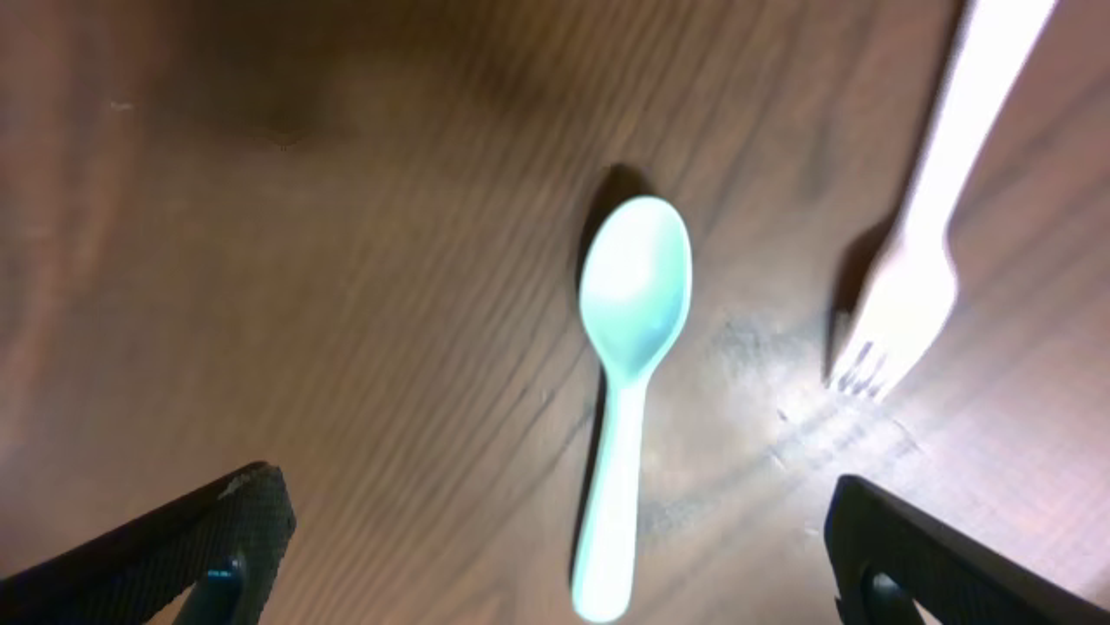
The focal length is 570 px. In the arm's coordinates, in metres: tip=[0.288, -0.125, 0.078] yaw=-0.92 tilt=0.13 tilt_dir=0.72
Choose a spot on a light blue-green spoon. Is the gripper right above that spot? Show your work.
Light blue-green spoon: at (633, 292)
Where the gripper would land: (554, 334)
Offset right in the picture: about 0.024 m
Offset up in the picture: about 0.016 m
Picture right, in the arm's axes = (cos(yaw), sin(yaw)) = (cos(-0.92), sin(-0.92)) = (0.606, -0.796)
Picture up, in the arm's axes = (-sin(yaw), cos(yaw)) = (0.796, 0.606)
Move = offset right * picture right + offset up * picture up = 0.024 * (0.606, -0.796) + 0.016 * (0.796, 0.606) = (0.027, -0.009) m
Goal = tip + move = (0.288, -0.125) + (0.027, -0.009) = (0.315, -0.134) m
Length of the move = sqrt(0.027^2 + (-0.009)^2) = 0.028 m
Lined up (within 0.02 m)? 0.028 >= 0.02, so no
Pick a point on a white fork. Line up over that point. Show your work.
White fork: at (907, 297)
Where the gripper would land: (554, 334)
Offset right in the picture: about 0.104 m
Offset up in the picture: about 0.016 m
Picture right, in the arm's axes = (cos(yaw), sin(yaw)) = (cos(-0.92), sin(-0.92)) = (0.606, -0.796)
Picture up, in the arm's axes = (-sin(yaw), cos(yaw)) = (0.796, 0.606)
Move = offset right * picture right + offset up * picture up = 0.104 * (0.606, -0.796) + 0.016 * (0.796, 0.606) = (0.076, -0.073) m
Goal = tip + move = (0.288, -0.125) + (0.076, -0.073) = (0.364, -0.198) m
Length of the move = sqrt(0.076^2 + (-0.073)^2) = 0.105 m
Lined up to begin with (within 0.02 m)? 0.105 >= 0.02, so no
